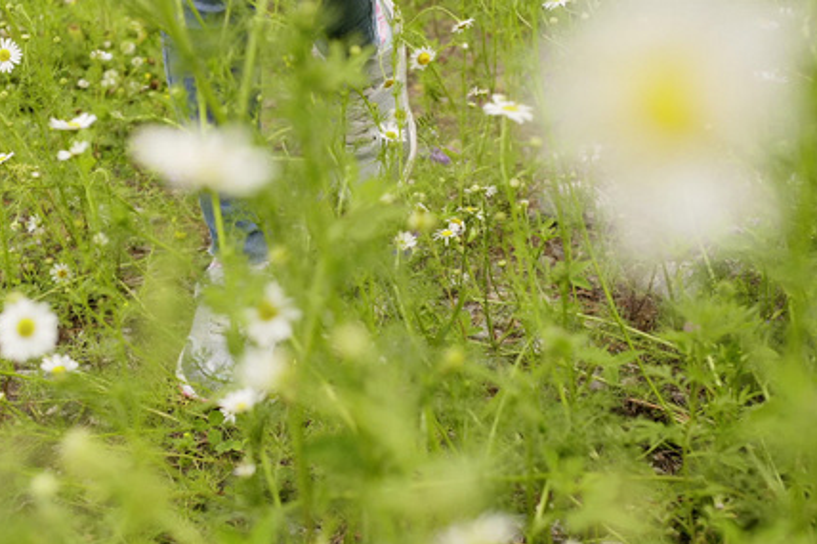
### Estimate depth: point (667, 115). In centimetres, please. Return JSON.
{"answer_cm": 90.4}

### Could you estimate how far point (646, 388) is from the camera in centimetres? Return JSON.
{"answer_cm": 112.6}

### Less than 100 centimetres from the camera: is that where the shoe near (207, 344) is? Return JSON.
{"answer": false}

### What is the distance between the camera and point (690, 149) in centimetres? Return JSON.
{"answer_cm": 91.2}

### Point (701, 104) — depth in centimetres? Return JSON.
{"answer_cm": 89.4}

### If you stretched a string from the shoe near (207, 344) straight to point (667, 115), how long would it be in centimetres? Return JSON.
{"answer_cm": 62.7}

